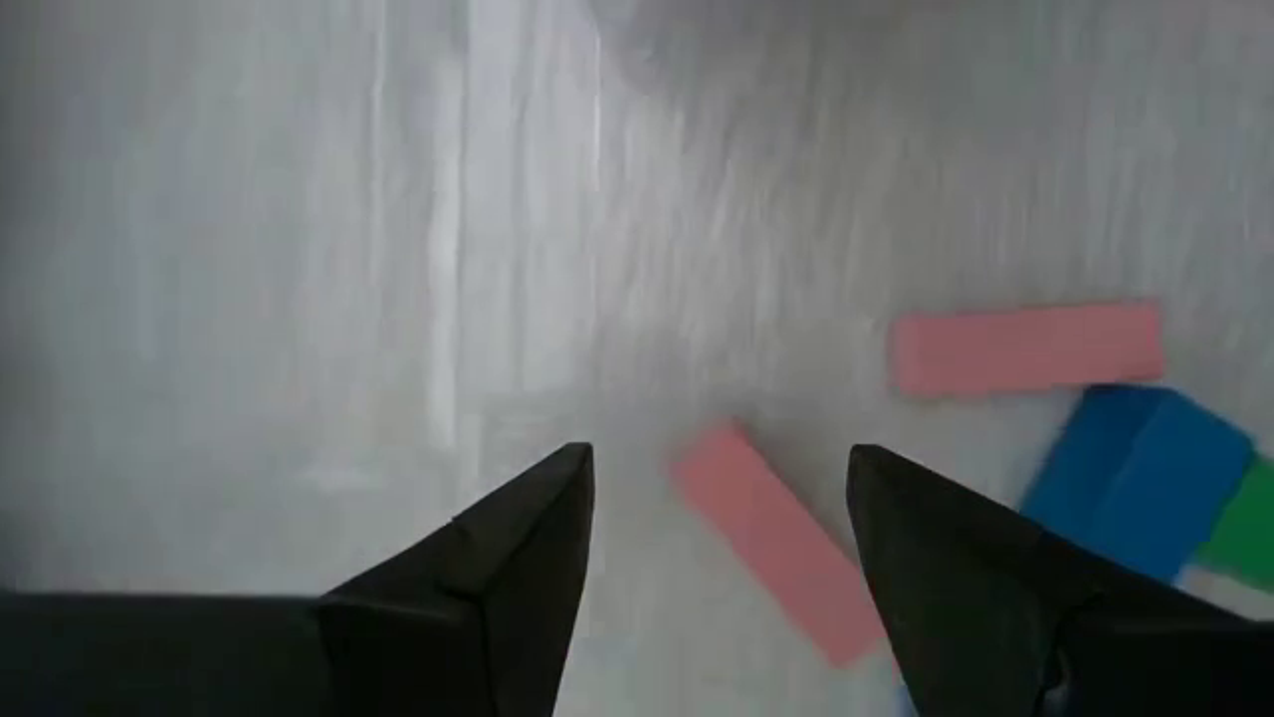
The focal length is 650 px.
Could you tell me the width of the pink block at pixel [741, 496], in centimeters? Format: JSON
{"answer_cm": 2.3}
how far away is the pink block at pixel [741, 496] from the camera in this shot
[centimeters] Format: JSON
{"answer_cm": 18.4}
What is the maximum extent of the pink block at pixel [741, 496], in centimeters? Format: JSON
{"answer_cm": 7.6}
